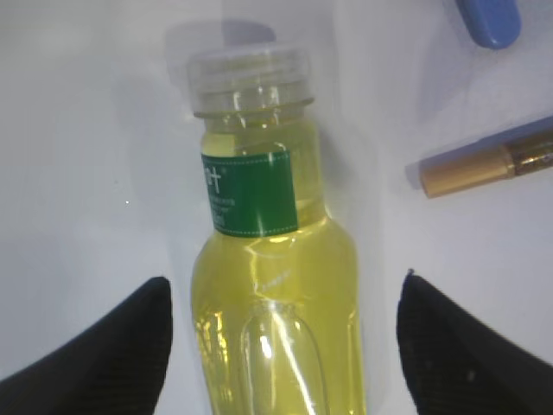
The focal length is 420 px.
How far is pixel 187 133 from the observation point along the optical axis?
0.18 meters

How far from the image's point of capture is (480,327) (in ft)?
0.29

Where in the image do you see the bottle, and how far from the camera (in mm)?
(272, 286), 134 mm

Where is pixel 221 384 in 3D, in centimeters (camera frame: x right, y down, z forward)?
(-1.9, 6.7, 15.0)

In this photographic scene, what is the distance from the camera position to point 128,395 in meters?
0.09

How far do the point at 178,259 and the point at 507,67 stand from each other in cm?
15.7

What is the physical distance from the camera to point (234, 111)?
0.415 ft

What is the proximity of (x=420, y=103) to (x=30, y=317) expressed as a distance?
21.1cm

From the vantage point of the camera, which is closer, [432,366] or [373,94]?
[432,366]

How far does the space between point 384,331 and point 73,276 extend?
15.1 centimetres

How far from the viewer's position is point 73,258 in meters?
0.20

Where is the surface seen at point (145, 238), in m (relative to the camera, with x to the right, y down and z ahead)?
(-0.060, 0.020, 0.195)

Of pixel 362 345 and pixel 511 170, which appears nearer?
pixel 511 170

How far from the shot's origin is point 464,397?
8.2cm

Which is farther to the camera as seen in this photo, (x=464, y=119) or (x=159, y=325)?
(x=464, y=119)

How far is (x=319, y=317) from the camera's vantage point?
0.14 meters

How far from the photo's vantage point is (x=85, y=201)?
19.2 cm

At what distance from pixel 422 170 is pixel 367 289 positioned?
6.0 centimetres
